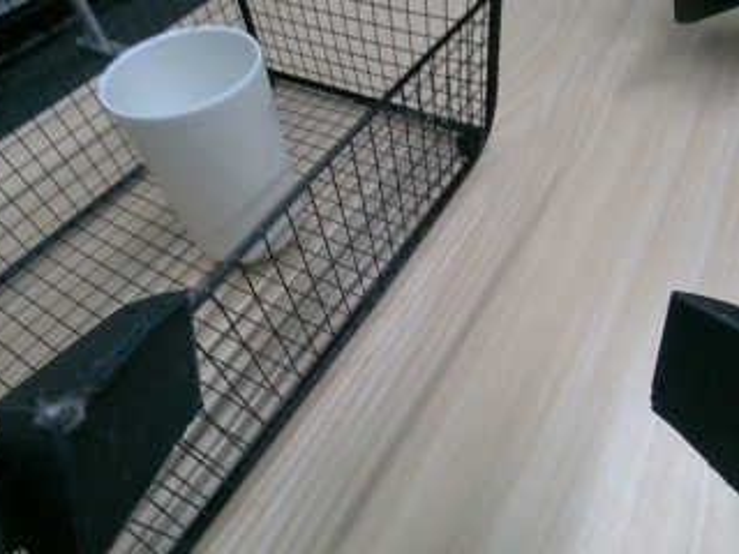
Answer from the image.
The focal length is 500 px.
- Distance of the spot at pixel (668,21) relative to the spot at pixel (317,513), in centimeters? Leave out the unit.
= 45.0
- 20 cm: is the spot at pixel (668,21) farther than that from the camera?
= Yep.
- Say whether the spot at pixel (657,418) is located less than 30 cm from the camera that shot this.
= Yep.
- Is the spot at pixel (366,532) located more distant from the camera compared to the spot at pixel (35,169)?
= Nope.
- Judging from the image, how far is the spot at pixel (366,532) from the spot at pixel (35,169), in centimeters? Leave out the unit.
= 35.2
